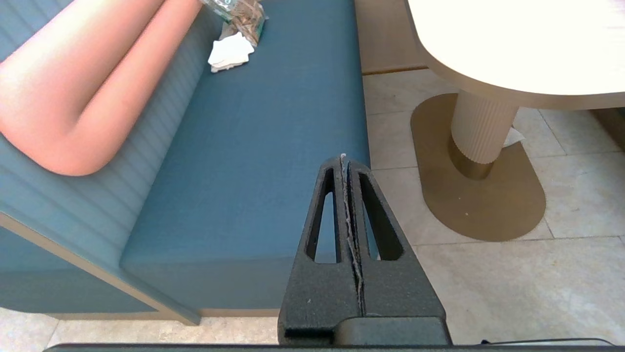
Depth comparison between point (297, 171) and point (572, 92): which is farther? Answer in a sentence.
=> Comparing point (572, 92) and point (297, 171), the more distant object is point (297, 171).
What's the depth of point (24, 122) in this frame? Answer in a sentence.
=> The estimated depth of point (24, 122) from the camera is 0.496 meters.
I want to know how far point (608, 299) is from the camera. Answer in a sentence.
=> The z-distance from the camera to point (608, 299) is 0.844 meters.
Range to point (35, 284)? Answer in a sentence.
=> Point (35, 284) lies at roughly 0.793 meters from the camera.
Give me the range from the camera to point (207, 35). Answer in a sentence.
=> Point (207, 35) sits 1.088 meters from the camera.
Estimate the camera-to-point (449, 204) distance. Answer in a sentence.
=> The camera is separated from point (449, 204) by 1.085 meters.
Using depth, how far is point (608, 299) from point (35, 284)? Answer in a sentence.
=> The segment joining point (608, 299) and point (35, 284) has a length of 1.483 meters.
